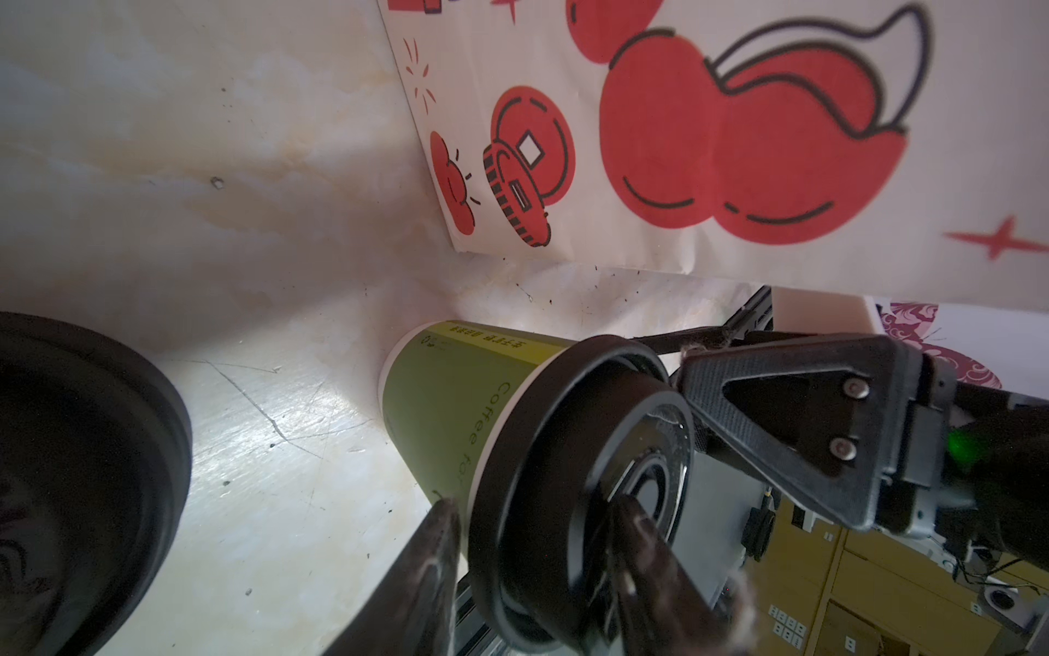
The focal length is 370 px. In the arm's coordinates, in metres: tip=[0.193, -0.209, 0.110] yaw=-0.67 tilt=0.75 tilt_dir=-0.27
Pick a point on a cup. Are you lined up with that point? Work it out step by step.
Cup: at (448, 398)
Where the gripper would land if it went straight down: (527, 524)
Offset right in the picture ≈ 0.003 m
Offset up in the picture ≈ 0.017 m
Picture right, in the arm's axes = (cos(yaw), sin(yaw)) = (cos(-0.67), sin(-0.67)) = (0.784, -0.621)
Picture up, in the arm's axes = (-sin(yaw), cos(yaw)) = (0.621, 0.784)
Move = offset right * picture right + offset up * picture up = 0.003 * (0.784, -0.621) + 0.017 * (0.621, 0.784) = (0.013, 0.011) m
New position = tip + move = (0.193, -0.209) + (0.013, 0.011) = (0.206, -0.198) m
Length of the move = sqrt(0.013^2 + 0.011^2) = 0.017 m
Lined up (within 0.02 m)? 0.017 < 0.02, so yes
